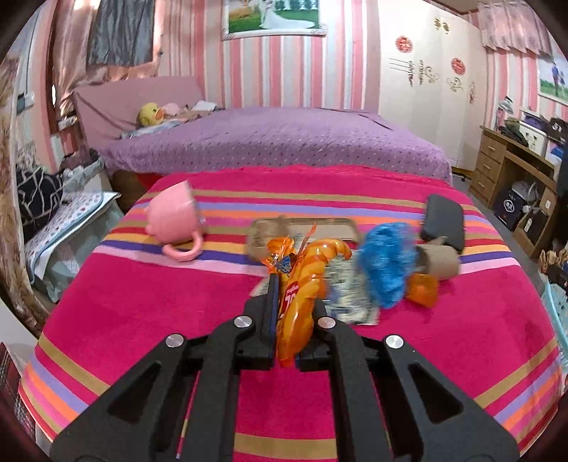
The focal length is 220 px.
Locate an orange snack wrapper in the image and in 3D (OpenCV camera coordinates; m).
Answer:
(305, 284), at (0.009, 0.024, 0.087)

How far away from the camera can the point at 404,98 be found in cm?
179.6

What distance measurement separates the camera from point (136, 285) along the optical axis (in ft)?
0.693

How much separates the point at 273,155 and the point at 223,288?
833 millimetres

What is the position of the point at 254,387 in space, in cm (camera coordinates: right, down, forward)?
(-2.3, 12.4, 13.5)

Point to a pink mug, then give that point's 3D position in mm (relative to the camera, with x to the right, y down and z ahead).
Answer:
[173,219], at (-133, -9, 242)

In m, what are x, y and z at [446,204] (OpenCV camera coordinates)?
(0.303, -0.040, 0.327)

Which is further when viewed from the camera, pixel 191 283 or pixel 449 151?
pixel 449 151

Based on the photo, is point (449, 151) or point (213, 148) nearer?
point (213, 148)

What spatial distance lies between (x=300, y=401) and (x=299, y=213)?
0.254 meters

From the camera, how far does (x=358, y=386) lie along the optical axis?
0.146 ft

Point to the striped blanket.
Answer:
(141,312)

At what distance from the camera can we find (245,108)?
2436 mm

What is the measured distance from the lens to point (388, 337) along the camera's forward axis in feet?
0.210

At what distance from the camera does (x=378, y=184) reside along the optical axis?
15.11 inches

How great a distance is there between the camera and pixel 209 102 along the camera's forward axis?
8.049 ft

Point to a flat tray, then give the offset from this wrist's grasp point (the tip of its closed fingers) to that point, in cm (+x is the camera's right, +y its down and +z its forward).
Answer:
(301, 227), offset (2.5, -3.4, 17.4)

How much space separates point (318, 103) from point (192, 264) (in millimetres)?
2841

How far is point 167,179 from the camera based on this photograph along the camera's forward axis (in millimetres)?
422

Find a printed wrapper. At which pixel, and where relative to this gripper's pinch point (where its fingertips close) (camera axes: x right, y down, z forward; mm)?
[350,302], offset (66, 40, 69)

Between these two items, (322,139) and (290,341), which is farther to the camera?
(322,139)

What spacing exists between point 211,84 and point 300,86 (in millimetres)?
1211
